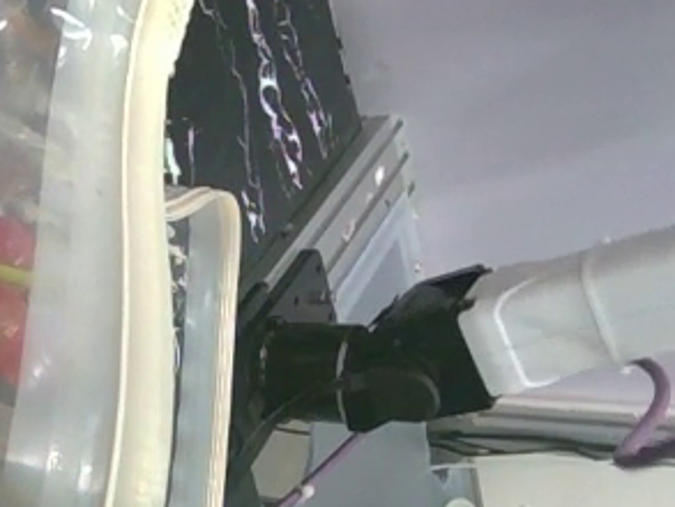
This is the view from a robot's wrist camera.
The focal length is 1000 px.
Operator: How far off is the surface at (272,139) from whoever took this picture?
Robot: Roughly 66.8 centimeters
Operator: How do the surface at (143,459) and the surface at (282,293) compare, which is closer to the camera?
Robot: The surface at (143,459)
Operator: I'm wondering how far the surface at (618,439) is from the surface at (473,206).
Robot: Roughly 23.7 centimeters
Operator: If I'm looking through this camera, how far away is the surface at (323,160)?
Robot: Roughly 74.8 centimeters
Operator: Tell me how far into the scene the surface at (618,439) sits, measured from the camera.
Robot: Roughly 91.2 centimeters
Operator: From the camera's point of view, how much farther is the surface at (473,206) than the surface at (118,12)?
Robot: Roughly 76.4 centimeters
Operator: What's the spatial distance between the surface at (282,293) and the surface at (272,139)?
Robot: Roughly 10.1 centimeters
